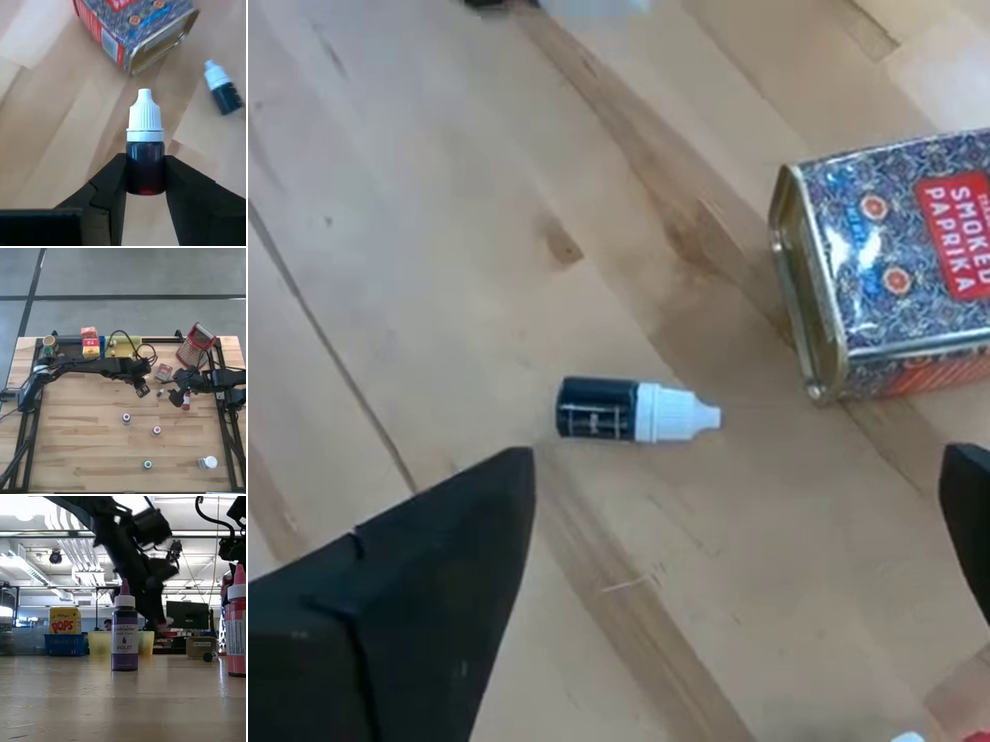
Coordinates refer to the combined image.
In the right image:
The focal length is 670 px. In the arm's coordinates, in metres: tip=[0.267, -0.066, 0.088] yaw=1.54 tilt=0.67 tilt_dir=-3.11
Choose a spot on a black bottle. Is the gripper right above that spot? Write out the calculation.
Black bottle: at (624, 413)
Where the gripper would land: (740, 531)
Error right in the picture ≈ -0.034 m
Error up in the picture ≈ 0.033 m
Picture right, in the arm's axes = (cos(yaw), sin(yaw)) = (cos(1.54), sin(1.54)) = (0.031, 1.000)
Picture up, in the arm's axes = (-sin(yaw), cos(yaw)) = (-1.000, 0.031)
Move = error right × picture right + error up × picture up = -0.034 × (0.031, 1.000) + 0.033 × (-1.000, 0.031) = (-0.034, -0.033) m
Target = tip + move = (0.267, -0.066) + (-0.034, -0.033) = (0.233, -0.099) m
Length of the move = √((-0.034)² + (-0.033)²) = 0.047 m
Lined up (within 0.02 m)? 0.047 ≥ 0.02, so no
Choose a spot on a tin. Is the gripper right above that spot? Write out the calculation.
Tin: at (956, 260)
Where the gripper would land: (740, 531)
Error right in the picture ≈ 0.059 m
Error up in the picture ≈ 0.069 m
Picture right, in the arm's axes = (cos(yaw), sin(yaw)) = (cos(1.54), sin(1.54)) = (0.031, 1.000)
Picture up, in the arm's axes = (-sin(yaw), cos(yaw)) = (-1.000, 0.031)
Move = error right × picture right + error up × picture up = 0.059 × (0.031, 1.000) + 0.069 × (-1.000, 0.031) = (-0.067, 0.061) m
Target = tip + move = (0.267, -0.066) + (-0.067, 0.061) = (0.200, -0.005) m
Length of the move = √((-0.067)² + 0.061²) = 0.091 m
Lined up (within 0.02 m)? 0.091 ≥ 0.02, so no
